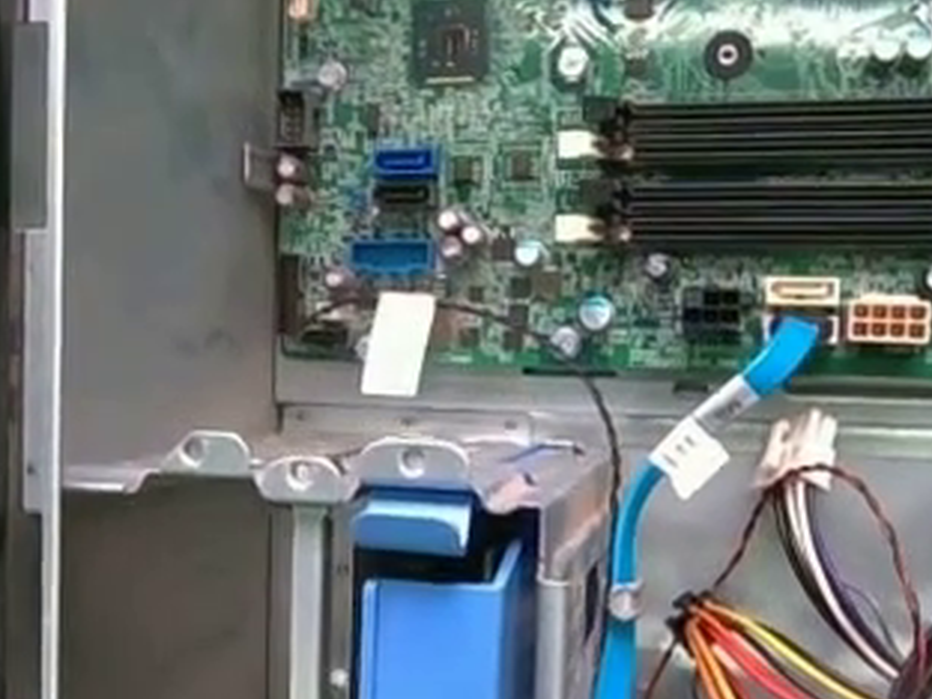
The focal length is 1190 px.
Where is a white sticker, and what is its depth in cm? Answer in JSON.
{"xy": [401, 321], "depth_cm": 26.8}
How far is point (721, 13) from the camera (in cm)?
30.2
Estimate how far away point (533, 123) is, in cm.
31.5
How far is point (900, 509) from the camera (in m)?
0.303
